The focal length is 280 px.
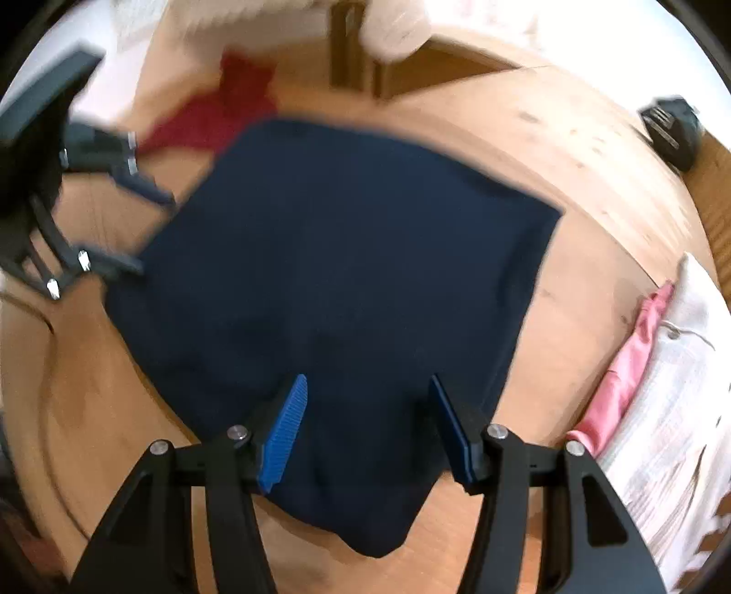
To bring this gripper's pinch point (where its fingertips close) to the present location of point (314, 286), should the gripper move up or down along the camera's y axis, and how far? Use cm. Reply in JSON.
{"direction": "up", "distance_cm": 4.4}

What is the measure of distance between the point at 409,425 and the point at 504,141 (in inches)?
11.00

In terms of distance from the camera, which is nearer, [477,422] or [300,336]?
[477,422]

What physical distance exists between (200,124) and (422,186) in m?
0.279

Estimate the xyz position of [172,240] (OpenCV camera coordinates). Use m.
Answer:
(-0.129, -0.041, 0.149)

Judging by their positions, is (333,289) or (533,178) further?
(533,178)

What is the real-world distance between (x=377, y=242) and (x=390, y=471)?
4.45 inches

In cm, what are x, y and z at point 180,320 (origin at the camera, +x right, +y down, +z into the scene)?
(-10.0, 0.9, 12.6)

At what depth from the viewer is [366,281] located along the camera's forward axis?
137 millimetres

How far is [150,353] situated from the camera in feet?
0.384

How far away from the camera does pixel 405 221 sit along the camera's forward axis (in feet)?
0.508

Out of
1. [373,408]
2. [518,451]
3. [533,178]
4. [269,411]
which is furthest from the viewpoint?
[533,178]

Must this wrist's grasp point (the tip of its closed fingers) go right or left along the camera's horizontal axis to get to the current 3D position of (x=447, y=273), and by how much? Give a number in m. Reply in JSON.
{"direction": "right", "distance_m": 0.040}

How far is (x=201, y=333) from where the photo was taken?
0.123 metres

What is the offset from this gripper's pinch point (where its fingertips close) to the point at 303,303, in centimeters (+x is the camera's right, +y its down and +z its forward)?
(-3.1, -3.6, 0.1)

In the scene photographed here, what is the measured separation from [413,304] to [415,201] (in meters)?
0.069

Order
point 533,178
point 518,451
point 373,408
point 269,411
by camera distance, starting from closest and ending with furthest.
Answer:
point 518,451, point 269,411, point 373,408, point 533,178

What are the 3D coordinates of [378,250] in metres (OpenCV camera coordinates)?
(0.006, -0.027, 0.145)

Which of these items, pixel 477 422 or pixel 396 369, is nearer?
pixel 477 422

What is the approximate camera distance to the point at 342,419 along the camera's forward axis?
0.112 m

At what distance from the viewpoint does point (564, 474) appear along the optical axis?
0.159 feet

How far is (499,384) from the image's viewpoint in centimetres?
12.5

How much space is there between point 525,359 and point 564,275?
0.244 feet

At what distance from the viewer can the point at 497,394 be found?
4.86 inches

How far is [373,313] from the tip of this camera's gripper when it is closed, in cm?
3.1

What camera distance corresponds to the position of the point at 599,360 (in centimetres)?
13.1

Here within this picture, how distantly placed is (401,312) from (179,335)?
115 millimetres
